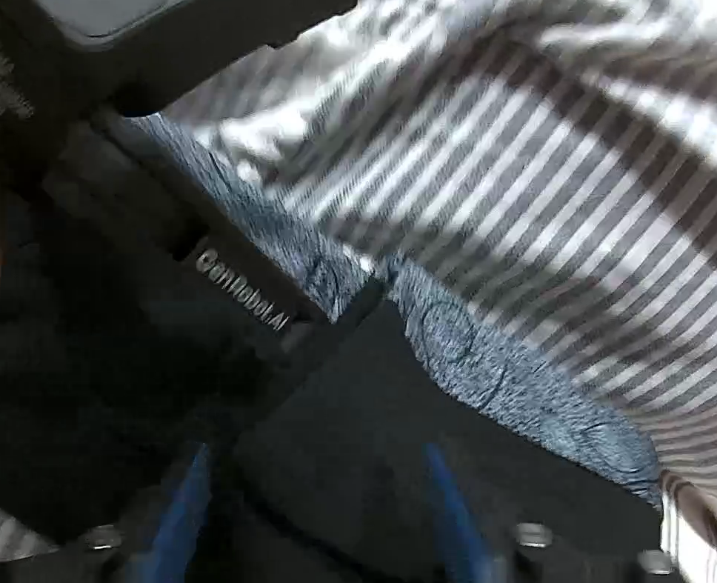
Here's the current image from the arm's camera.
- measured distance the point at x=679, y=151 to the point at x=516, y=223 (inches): 3.6
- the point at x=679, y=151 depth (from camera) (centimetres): 16.4
